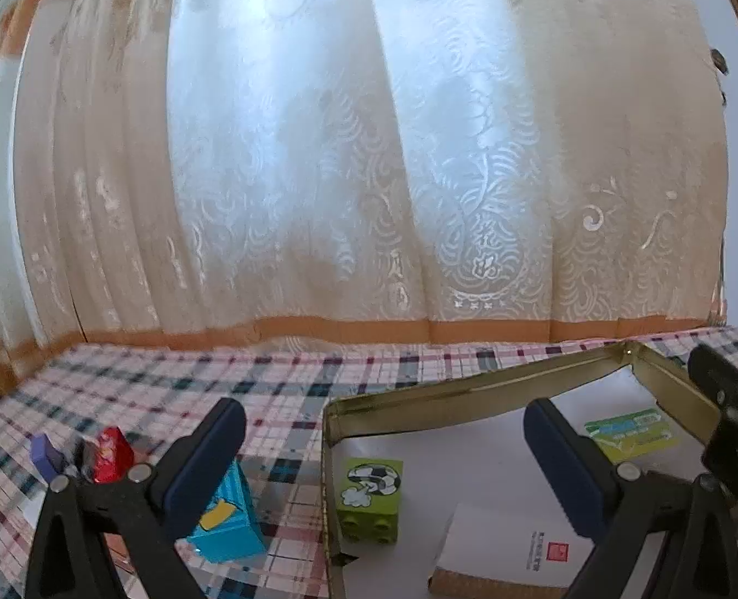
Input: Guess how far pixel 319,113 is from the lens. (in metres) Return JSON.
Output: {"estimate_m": 0.305}
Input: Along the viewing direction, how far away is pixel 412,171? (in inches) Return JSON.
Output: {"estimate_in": 12.7}
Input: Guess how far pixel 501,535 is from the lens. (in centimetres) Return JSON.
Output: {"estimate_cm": 12.2}
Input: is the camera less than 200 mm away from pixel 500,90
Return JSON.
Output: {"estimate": false}
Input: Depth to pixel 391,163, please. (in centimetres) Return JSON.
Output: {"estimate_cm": 30.9}
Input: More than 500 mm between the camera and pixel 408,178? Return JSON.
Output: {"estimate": false}
